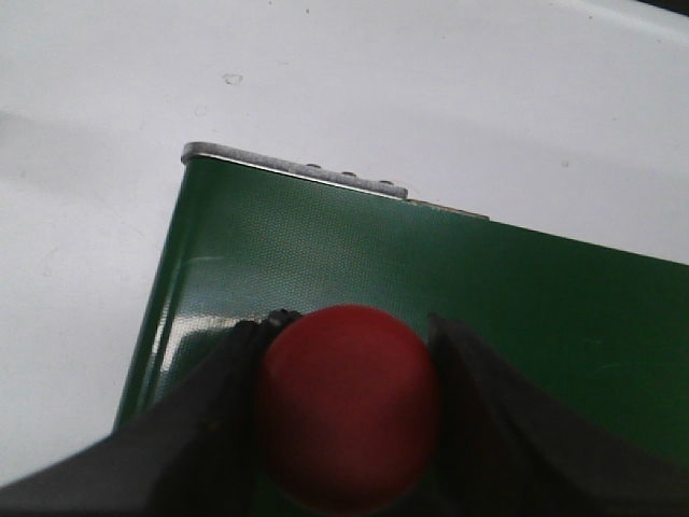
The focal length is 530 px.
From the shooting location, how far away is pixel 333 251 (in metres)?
0.183

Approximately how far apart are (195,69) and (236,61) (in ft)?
0.067

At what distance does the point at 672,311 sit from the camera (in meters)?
0.199

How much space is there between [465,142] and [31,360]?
22.6 cm

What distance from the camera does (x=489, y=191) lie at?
27.5cm

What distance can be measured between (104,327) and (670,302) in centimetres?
22.8

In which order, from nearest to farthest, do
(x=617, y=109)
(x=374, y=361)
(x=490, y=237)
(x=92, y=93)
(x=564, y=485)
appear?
(x=564, y=485)
(x=374, y=361)
(x=490, y=237)
(x=92, y=93)
(x=617, y=109)

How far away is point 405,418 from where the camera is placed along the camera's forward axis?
0.103 m

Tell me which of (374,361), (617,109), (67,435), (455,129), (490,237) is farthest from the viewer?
(617,109)

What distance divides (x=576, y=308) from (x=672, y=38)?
22.4cm

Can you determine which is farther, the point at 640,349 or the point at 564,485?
the point at 640,349

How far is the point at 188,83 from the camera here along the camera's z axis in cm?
26.1

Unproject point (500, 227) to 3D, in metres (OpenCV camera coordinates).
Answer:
(0.057, -0.003, 0.195)

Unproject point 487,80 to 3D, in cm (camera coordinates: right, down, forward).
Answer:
(7.8, -8.5, 29.1)

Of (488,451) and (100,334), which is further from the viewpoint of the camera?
(100,334)

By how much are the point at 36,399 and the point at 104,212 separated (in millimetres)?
82

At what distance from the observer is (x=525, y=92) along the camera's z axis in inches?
11.56

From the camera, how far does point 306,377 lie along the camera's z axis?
0.104m

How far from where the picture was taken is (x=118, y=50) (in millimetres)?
259

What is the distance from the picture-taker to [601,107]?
0.300m

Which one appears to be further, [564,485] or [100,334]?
[100,334]

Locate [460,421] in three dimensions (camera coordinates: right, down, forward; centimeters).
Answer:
(2.1, 3.5, 9.8)

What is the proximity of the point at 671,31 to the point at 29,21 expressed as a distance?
35.5 cm
